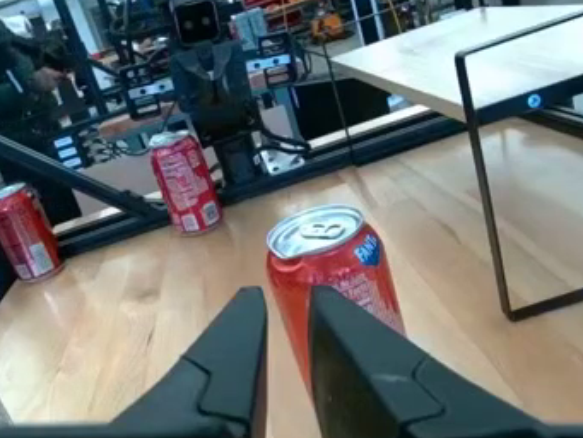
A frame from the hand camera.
If you stood behind the lens, would the red can located at column 14, row 207 be on your right compared to the Coke can located at column 180, row 170?

No.

If you guide a person facing the camera toward the Coke can located at column 180, row 170 by clock directions, with 12 straight ahead, is it closer to 9 o'clock or 3 o'clock?

3 o'clock.

